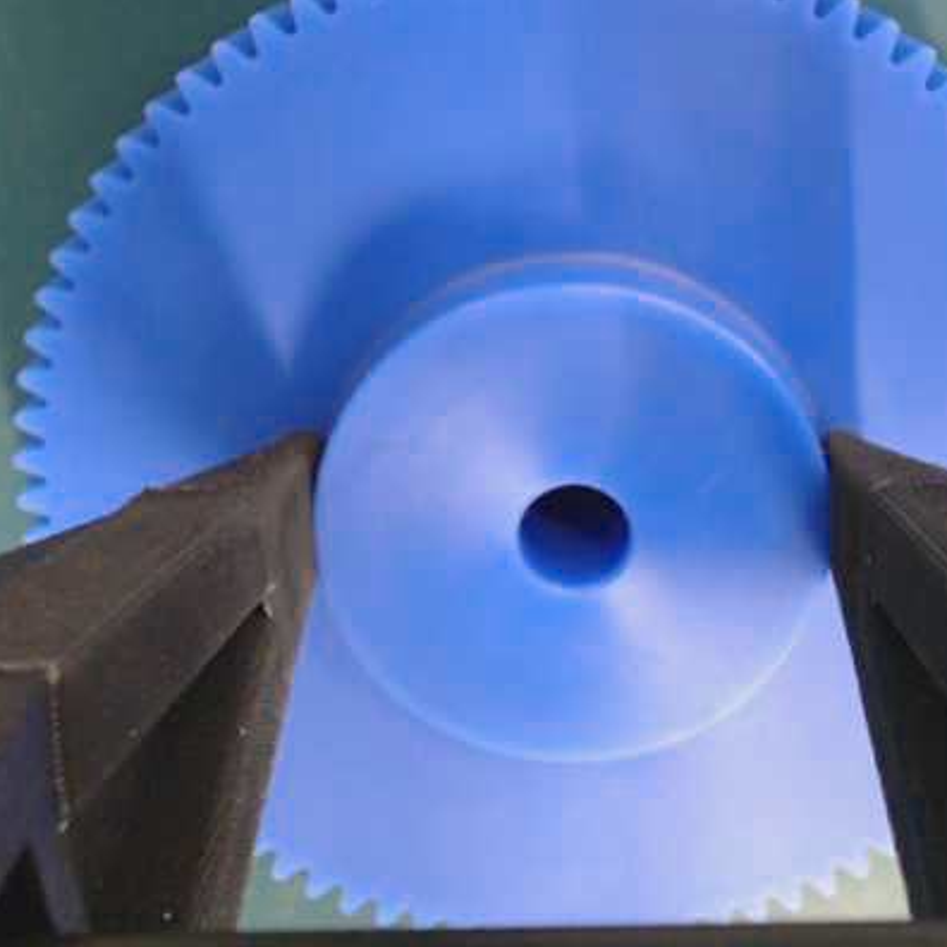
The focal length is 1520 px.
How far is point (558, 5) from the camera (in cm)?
15.9
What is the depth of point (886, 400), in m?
0.17
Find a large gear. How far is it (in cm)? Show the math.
Location: (577, 225)
Edges: (293, 1), (887, 845)
Size in the image = √((887 - 293)² + (845 - 1)²) = 1032 px
Actual size ≈ 12.1 cm
Distance = focal length · actual size / size in the image = 1520 · 12.1 / 1032 = 17.8 cm
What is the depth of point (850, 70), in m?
0.16
